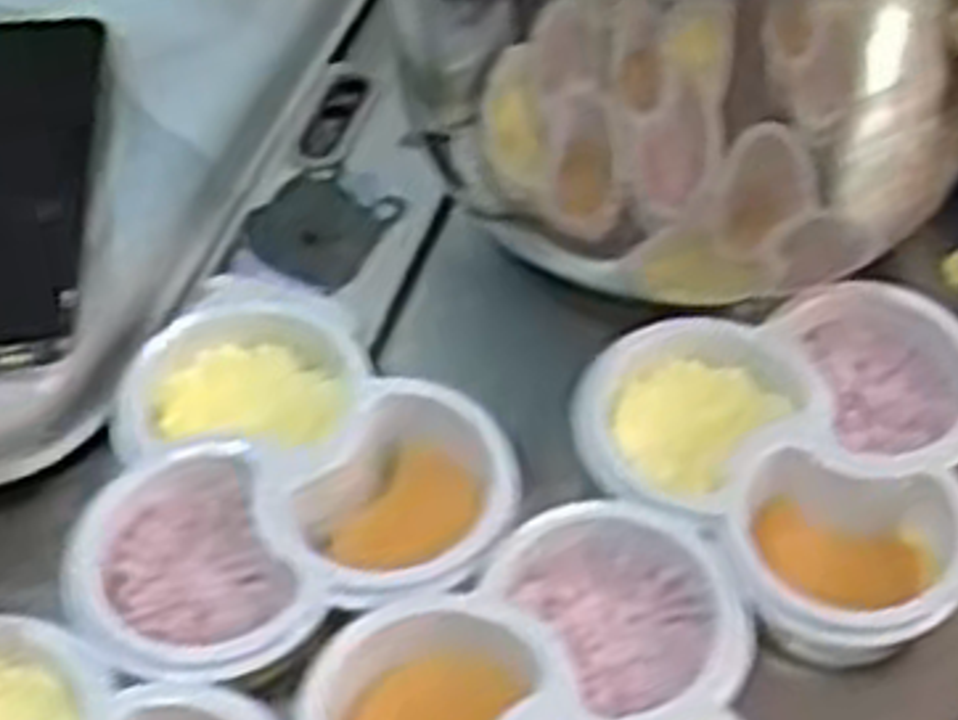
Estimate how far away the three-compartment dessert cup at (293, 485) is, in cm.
62.8
